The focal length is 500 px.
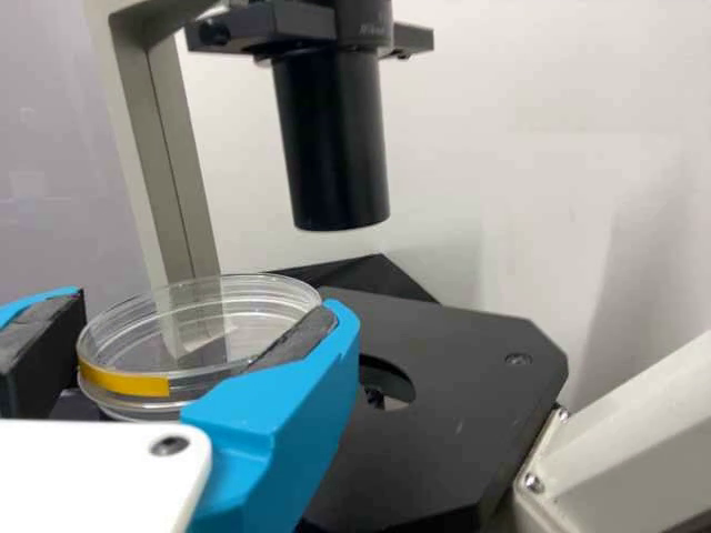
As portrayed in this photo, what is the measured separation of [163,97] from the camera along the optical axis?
0.313 meters

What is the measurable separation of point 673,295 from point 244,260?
950 mm

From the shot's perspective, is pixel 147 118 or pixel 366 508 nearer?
pixel 366 508

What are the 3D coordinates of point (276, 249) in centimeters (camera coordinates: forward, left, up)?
(118.2, 18.7, 3.8)

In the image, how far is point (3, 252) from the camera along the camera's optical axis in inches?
15.11

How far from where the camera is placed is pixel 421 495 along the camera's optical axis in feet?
0.557

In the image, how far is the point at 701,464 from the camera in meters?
0.146

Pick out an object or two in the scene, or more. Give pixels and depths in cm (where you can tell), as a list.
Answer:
- dark stage (468,379): 23.8 cm
- dish (221,322)
- black condenser tube (333,139): 21.1 cm

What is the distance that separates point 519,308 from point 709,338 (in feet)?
1.422

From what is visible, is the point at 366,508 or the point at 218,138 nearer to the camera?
the point at 366,508

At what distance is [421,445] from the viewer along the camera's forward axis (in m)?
0.195

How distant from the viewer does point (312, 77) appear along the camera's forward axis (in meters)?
0.203

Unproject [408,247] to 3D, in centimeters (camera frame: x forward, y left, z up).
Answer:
(99.8, -10.6, 3.7)

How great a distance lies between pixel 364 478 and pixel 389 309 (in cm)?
15.9

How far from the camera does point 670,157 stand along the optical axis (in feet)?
1.124

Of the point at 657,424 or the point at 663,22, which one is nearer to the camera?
the point at 657,424

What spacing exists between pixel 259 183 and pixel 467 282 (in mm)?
589

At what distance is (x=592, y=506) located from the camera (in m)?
0.171
